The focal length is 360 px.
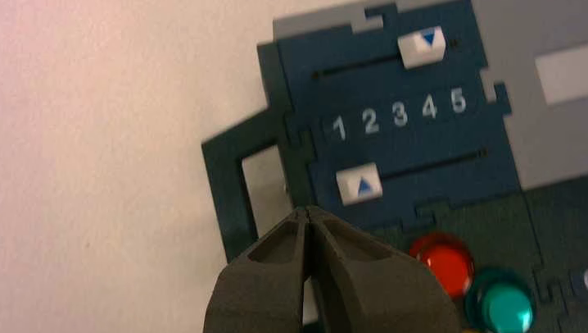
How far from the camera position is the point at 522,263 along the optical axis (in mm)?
173

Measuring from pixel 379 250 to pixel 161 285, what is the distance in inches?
8.04

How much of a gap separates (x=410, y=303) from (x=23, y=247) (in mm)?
282

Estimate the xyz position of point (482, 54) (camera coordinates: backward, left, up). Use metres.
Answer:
(-0.176, -0.093, 0.056)

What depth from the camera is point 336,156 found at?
171 mm

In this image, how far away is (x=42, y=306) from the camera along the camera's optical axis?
24.7cm

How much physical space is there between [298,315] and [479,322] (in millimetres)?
134

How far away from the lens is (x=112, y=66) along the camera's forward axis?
25.8cm

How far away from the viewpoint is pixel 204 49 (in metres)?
0.260

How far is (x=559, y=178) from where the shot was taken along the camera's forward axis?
17.5 centimetres

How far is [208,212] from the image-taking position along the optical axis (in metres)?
0.255

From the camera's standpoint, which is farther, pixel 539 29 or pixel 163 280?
pixel 163 280

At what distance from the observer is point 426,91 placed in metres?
0.174

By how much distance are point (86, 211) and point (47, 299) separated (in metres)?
0.068

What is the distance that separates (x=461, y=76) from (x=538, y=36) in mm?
45

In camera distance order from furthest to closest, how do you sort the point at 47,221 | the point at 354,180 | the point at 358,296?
1. the point at 47,221
2. the point at 354,180
3. the point at 358,296

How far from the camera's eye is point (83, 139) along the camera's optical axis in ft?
0.835

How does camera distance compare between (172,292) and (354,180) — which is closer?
(354,180)

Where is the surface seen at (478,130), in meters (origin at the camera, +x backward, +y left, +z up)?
(-0.174, -0.090, 0.018)

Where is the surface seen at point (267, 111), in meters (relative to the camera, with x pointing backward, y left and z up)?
(-0.171, 0.013, 0.027)

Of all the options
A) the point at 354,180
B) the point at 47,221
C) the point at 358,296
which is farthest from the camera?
the point at 47,221

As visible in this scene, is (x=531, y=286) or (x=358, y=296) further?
(x=531, y=286)

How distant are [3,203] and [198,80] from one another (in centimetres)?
16.7
